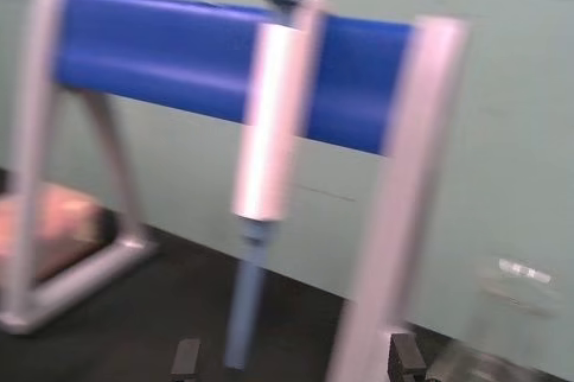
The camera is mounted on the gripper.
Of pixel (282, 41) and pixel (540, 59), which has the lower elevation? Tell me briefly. Of pixel (282, 41) and pixel (540, 59), pixel (540, 59) is lower.
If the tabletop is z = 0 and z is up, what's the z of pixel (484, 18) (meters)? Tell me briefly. Relative to the tabletop, the height of pixel (484, 18) is 0.248 metres.
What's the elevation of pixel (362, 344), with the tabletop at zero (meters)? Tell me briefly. Measured up from the tabletop, pixel (362, 344) is at 0.105 metres.
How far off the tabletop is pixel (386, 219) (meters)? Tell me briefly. Measured up from the tabletop, pixel (386, 219) is at 0.176 metres.
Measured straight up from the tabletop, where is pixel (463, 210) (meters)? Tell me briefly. Relative to the tabletop, the height of pixel (463, 210) is 0.000 metres.
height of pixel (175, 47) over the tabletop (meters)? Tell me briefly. Relative to the tabletop, the height of pixel (175, 47) is 0.242 metres.
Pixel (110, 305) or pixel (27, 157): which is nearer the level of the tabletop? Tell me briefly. Of pixel (110, 305) and pixel (27, 157), pixel (110, 305) is lower.
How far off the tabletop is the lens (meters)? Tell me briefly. The lens's height over the tabletop is 0.296 metres.
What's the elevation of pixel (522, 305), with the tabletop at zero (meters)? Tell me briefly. Measured up from the tabletop, pixel (522, 305) is at 0.152 metres.
